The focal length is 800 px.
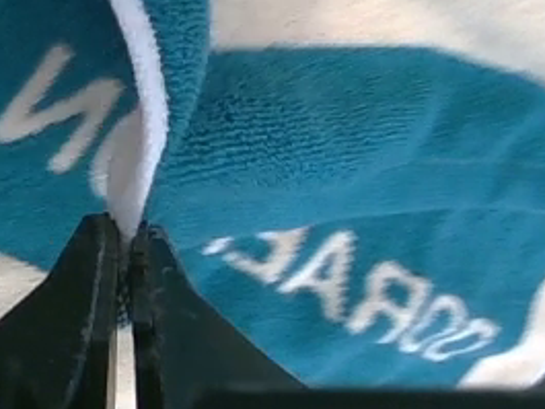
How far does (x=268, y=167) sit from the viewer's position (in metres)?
0.210

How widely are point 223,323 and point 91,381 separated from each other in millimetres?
21

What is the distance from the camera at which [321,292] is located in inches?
10.27

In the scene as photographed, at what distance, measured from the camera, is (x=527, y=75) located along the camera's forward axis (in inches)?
9.71

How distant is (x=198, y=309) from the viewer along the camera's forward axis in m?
0.098

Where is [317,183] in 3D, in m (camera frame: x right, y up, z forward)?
(0.012, 0.006, 0.223)

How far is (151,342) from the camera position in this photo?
0.087 meters

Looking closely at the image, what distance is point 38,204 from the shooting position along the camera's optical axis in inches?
7.40

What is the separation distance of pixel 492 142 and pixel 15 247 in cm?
14.8

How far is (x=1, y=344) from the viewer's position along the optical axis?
8.3 cm

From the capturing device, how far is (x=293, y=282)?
0.253 m

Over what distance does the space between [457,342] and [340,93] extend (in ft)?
0.433

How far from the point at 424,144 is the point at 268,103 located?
0.192 ft

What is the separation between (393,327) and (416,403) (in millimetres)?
255

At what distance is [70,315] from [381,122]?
5.84 inches

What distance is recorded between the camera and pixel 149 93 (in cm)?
16.1

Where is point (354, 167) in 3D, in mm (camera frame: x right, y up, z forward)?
(22, 10, 227)

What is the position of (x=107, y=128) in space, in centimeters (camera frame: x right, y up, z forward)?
(-4.0, 1.8, 19.0)
